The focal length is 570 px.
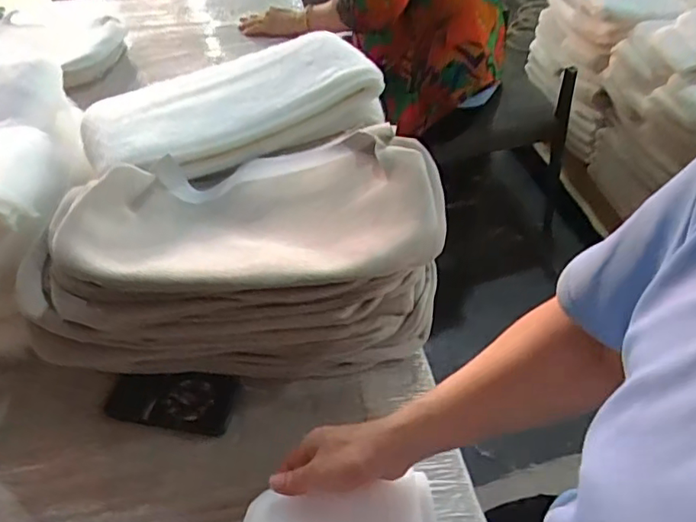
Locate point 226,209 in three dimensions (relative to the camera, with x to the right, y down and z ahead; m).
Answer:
(-0.167, -0.071, 0.779)

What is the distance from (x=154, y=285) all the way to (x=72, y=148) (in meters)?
0.425

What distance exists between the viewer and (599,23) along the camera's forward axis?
5.032 feet

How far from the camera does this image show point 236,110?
0.891m

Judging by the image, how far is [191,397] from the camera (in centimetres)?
73.4

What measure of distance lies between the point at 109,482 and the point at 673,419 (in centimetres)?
63.1

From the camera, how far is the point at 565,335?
477 mm

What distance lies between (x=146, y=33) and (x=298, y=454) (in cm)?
118.3

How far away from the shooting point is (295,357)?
0.736 meters

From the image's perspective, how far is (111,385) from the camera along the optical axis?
2.456ft

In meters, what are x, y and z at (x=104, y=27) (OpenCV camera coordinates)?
(-0.591, -0.567, 1.384)

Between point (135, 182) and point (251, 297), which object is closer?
point (251, 297)

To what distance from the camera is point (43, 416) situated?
740mm

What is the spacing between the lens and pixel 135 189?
75.5cm

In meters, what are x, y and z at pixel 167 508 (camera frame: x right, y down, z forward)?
(-0.207, 0.285, 0.652)

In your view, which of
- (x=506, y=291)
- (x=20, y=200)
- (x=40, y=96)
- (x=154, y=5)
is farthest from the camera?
(x=506, y=291)

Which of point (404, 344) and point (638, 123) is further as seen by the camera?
point (638, 123)

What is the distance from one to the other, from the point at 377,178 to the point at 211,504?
0.442 metres

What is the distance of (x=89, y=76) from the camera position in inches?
45.94

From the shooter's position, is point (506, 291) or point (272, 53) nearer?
point (272, 53)

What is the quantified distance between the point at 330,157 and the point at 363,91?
183 mm

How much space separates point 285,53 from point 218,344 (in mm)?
506

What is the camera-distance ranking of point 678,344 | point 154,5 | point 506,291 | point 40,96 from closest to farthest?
1. point 678,344
2. point 40,96
3. point 154,5
4. point 506,291
